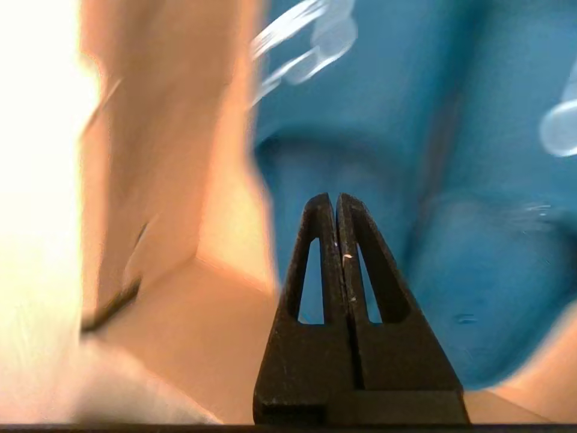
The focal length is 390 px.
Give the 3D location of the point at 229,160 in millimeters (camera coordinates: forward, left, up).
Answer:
(276, 41, 40)

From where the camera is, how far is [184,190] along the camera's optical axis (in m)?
0.265

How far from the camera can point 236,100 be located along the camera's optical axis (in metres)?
0.262

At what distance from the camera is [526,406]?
26.5 centimetres

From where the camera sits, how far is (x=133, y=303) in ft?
0.834

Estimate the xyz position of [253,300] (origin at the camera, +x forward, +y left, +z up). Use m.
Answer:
(0.287, 0.025, -0.062)

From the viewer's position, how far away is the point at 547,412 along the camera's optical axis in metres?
0.262

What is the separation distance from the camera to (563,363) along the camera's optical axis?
0.247 meters

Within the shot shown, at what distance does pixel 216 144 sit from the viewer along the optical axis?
0.899ft

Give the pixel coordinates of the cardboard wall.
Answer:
(169,150)

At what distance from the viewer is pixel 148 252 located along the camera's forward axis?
0.829 ft
